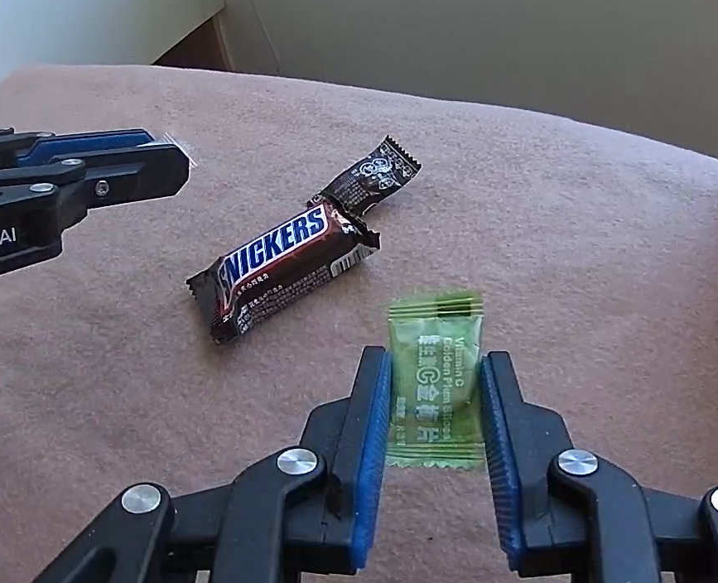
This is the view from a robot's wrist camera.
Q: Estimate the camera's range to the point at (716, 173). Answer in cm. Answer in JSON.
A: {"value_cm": 21.1}
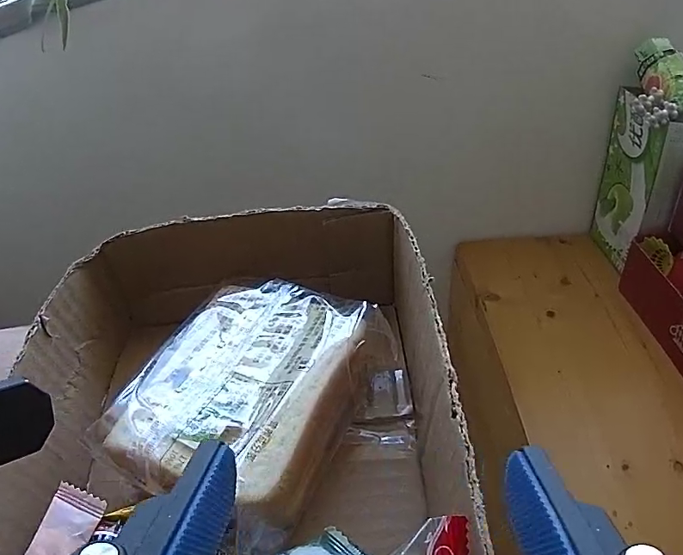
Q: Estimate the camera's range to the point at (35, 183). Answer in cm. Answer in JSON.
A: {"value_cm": 62.9}
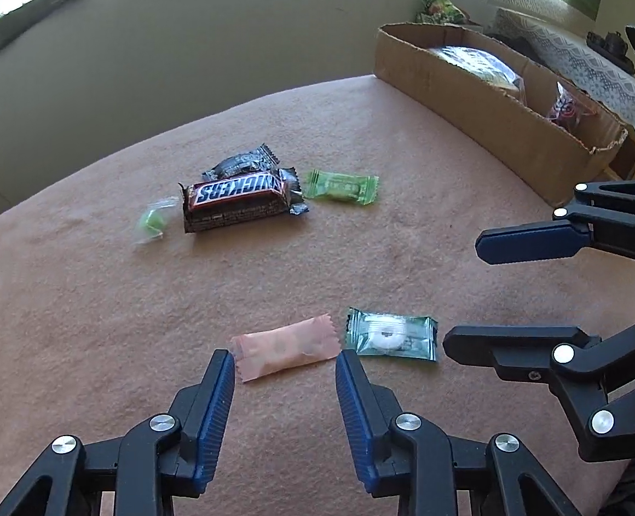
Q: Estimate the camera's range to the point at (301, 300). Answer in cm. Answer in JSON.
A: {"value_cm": 17.1}
